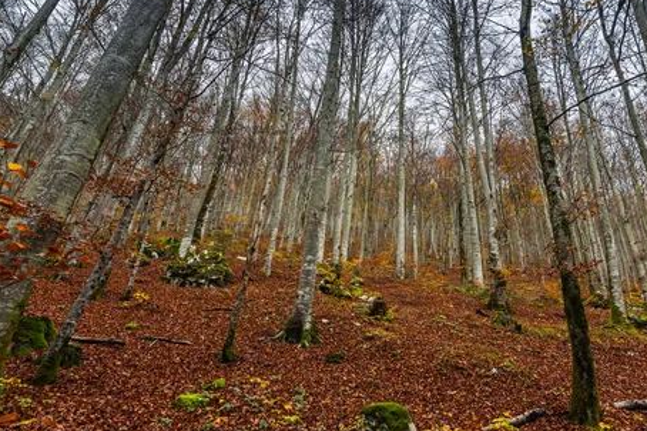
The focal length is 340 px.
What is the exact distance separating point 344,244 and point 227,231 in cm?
1052

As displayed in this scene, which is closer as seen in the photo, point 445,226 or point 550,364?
point 550,364

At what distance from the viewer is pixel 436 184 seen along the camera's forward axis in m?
28.4

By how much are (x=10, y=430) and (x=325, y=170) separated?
5.91m

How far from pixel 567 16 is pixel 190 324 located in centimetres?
884

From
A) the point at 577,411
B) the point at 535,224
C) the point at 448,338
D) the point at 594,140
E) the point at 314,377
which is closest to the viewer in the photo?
the point at 577,411

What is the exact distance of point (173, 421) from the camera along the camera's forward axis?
390cm

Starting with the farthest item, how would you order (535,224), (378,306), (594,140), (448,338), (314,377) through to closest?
(535,224) > (594,140) > (378,306) > (448,338) > (314,377)

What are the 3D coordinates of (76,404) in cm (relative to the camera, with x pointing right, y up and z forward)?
(-271, -210, 408)

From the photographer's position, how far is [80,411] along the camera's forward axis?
3.92 meters

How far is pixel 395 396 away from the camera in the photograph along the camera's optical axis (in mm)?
4964

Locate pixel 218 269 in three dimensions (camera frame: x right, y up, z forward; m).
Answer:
(-3.41, -1.80, 11.85)

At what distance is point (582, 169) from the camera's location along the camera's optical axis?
19765 millimetres

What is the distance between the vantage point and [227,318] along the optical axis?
8249mm

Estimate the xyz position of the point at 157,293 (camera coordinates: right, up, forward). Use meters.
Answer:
(-4.46, -2.14, 9.86)

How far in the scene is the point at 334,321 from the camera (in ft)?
27.4

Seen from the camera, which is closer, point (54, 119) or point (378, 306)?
point (378, 306)

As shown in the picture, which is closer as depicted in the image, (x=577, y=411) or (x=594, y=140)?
(x=577, y=411)

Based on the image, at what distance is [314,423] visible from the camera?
157 inches

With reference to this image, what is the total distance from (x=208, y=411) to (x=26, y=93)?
21.6 m

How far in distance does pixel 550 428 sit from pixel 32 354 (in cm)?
706

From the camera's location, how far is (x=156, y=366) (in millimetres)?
5532

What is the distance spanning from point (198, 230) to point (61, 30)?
392 inches
